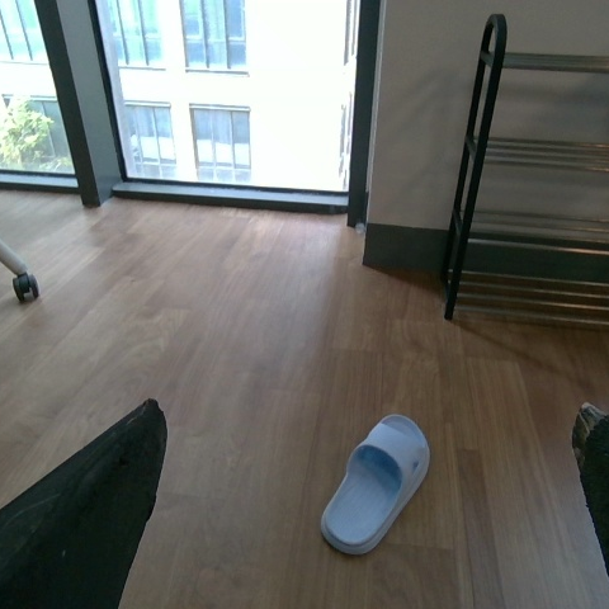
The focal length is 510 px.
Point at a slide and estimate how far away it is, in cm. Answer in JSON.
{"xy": [378, 482], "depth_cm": 66.5}
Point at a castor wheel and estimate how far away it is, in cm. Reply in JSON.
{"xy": [24, 287], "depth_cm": 109.2}
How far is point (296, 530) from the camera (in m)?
0.633
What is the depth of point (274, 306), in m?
1.068
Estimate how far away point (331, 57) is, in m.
1.428
